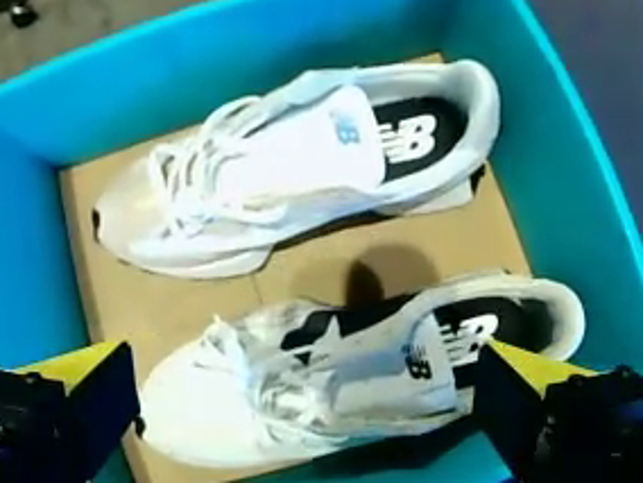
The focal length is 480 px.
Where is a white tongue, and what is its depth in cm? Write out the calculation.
Position in the image: (324, 148)
Edges: (245, 146), (378, 137)
Apparent size = √((378 - 245)² + (146 - 137)²) = 133 px
Real size ≈ 8.1 cm
Distance from the camera = focal length × real size / apparent size = 480 × 8.1 / 133 = 29.2 cm
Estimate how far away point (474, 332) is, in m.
0.289
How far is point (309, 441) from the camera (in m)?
0.237
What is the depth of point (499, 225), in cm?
36.0
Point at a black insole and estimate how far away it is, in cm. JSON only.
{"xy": [419, 128], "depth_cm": 33.2}
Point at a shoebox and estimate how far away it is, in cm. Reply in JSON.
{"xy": [152, 80], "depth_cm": 30.9}
